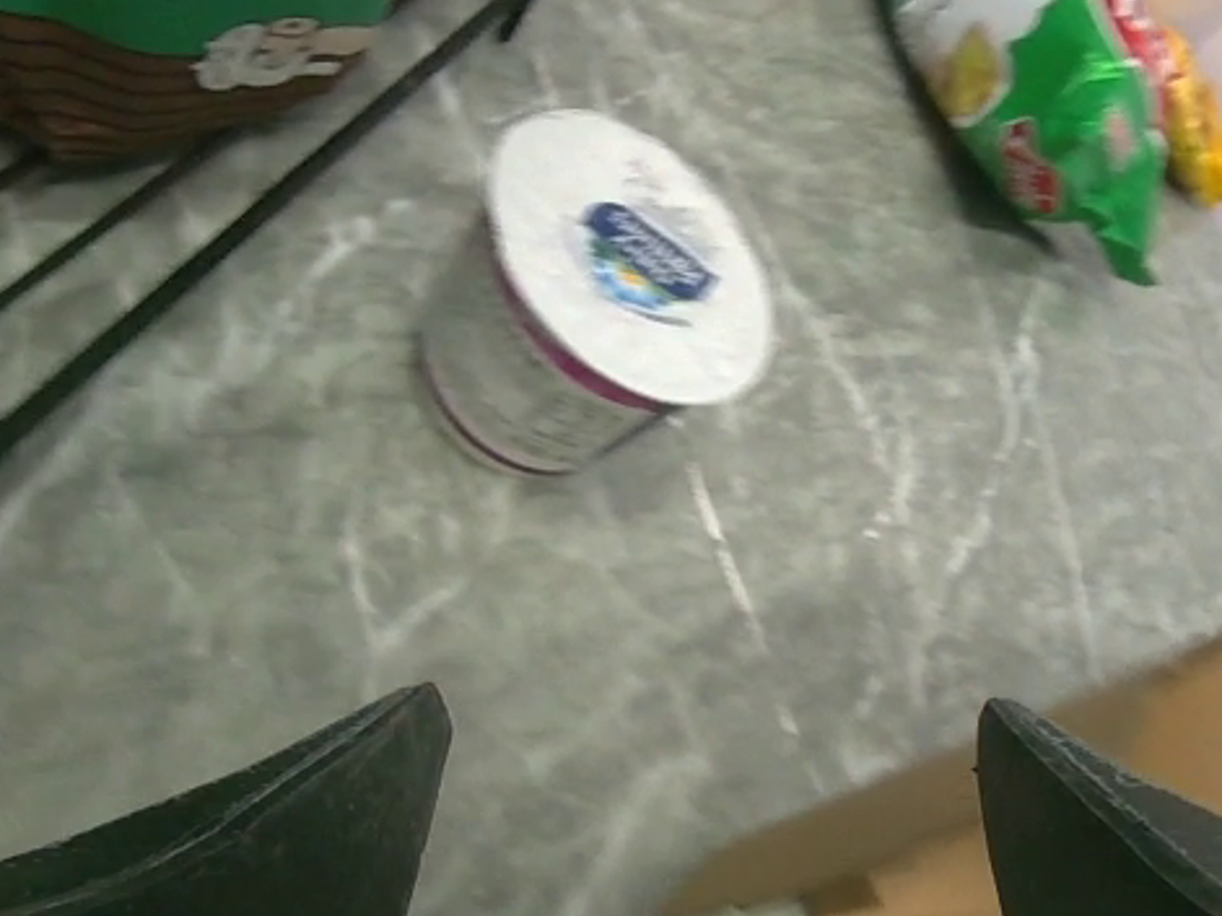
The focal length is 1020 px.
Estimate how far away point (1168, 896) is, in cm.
8.3
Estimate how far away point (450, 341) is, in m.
0.227
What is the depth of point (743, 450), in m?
0.319
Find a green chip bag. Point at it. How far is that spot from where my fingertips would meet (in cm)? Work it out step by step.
Where the fingertips would meet: pixel (706, 719), depth ≈ 14.9 cm
Green chip bag: pixel (1023, 60), depth ≈ 41.5 cm
Forward = object depth - fingertip depth = 41.5 - 14.9 = 26.6 cm
Right of the fingertips ≈ 12.0 cm
Down from the fingertips ≈ -23.9 cm
Total distance = √(forward² + right² + down²) = √(26.6² + 12.0² + (-23.9)²) = 37.7 cm
